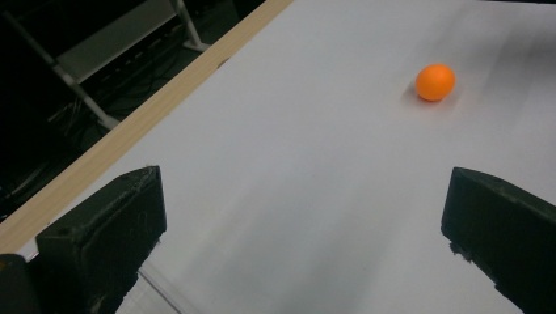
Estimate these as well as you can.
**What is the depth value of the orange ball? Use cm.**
30.5

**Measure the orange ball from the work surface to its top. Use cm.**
3.9

